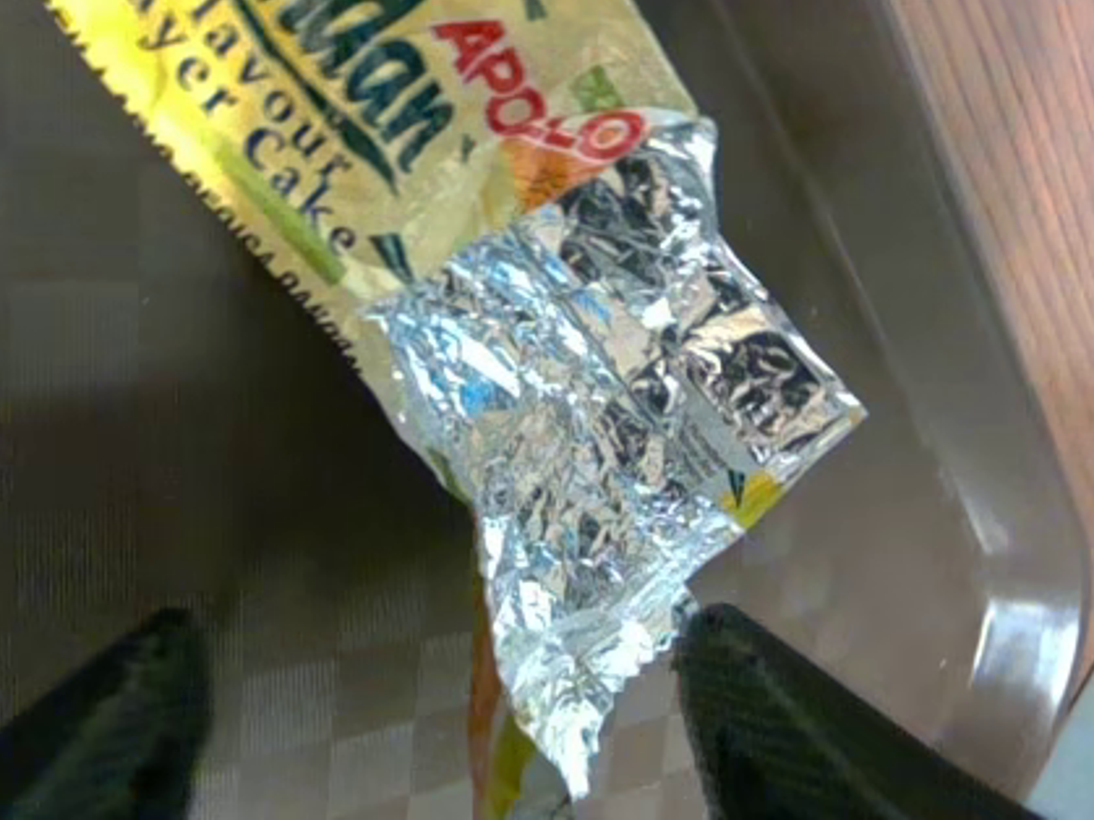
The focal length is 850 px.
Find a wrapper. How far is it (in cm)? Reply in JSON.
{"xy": [369, 45], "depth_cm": 8.8}
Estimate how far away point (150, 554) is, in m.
0.099
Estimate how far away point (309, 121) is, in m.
0.087
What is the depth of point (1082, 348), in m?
0.201
